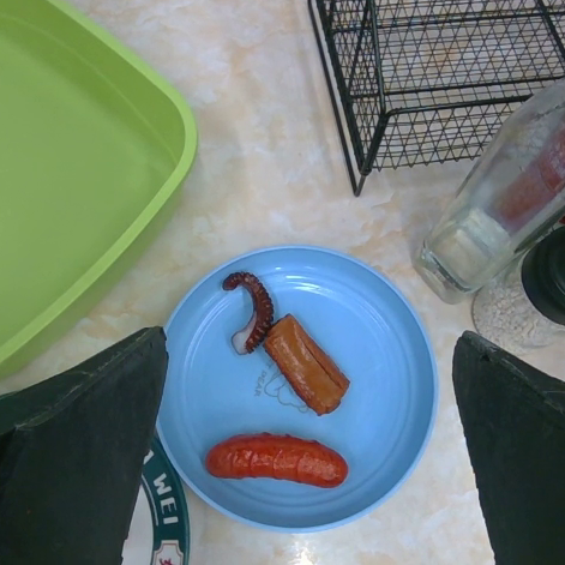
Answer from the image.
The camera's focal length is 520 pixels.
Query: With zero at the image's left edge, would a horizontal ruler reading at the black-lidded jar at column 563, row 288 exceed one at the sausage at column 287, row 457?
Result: yes
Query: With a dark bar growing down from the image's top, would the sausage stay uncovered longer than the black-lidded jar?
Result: yes
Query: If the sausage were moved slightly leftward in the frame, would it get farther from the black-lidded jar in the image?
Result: yes
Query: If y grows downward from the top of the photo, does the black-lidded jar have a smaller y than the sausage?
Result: yes
